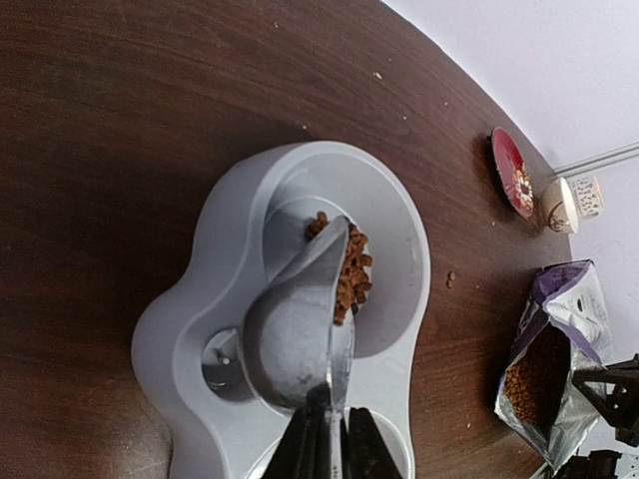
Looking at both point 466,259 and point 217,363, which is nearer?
point 217,363

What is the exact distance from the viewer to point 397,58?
0.369 m

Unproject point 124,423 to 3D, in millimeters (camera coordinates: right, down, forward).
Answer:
(-109, 92, 140)

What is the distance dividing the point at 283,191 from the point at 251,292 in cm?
7.9

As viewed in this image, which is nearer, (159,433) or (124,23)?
(159,433)

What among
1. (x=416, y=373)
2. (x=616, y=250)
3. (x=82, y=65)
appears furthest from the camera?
(x=616, y=250)

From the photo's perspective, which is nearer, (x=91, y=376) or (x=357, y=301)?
(x=91, y=376)

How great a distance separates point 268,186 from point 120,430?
0.153 metres

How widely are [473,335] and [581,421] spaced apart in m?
0.169

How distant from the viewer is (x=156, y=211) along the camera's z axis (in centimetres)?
17.5

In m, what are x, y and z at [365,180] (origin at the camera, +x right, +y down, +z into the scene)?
(0.025, -0.047, 0.222)

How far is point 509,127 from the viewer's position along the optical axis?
58.8 centimetres

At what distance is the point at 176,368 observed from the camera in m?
0.122

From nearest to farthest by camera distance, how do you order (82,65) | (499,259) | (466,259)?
(82,65)
(466,259)
(499,259)

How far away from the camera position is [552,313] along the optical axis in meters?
0.318

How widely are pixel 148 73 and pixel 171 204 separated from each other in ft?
0.312

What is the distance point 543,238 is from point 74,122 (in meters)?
0.728

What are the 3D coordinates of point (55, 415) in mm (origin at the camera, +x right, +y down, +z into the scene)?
(-139, 85, 118)

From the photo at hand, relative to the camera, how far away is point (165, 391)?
12.7 centimetres

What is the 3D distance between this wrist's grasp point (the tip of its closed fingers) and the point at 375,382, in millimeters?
96

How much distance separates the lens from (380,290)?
9.39 inches

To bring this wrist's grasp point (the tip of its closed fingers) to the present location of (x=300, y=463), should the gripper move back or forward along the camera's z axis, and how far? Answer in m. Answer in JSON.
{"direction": "back", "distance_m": 0.030}

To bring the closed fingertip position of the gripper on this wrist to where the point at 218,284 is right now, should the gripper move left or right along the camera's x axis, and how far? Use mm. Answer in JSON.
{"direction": "left", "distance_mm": 51}

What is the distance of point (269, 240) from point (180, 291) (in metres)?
0.066

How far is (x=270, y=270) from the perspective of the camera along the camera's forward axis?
0.664 ft

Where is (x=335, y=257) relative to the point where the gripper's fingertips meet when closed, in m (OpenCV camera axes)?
(0.002, -0.050, 0.026)

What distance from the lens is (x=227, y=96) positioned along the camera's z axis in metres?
0.216
